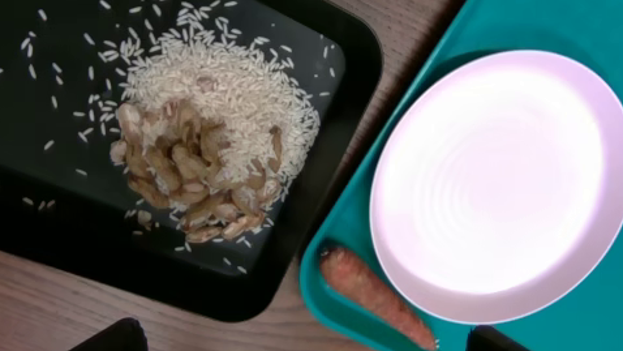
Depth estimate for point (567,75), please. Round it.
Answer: About 27 centimetres.
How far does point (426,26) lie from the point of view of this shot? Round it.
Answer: About 26 centimetres.
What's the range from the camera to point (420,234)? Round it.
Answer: About 29 centimetres.
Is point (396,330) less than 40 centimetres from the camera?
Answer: Yes.
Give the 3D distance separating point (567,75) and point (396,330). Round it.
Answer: About 21 centimetres.
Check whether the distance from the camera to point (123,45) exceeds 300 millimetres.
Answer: No.
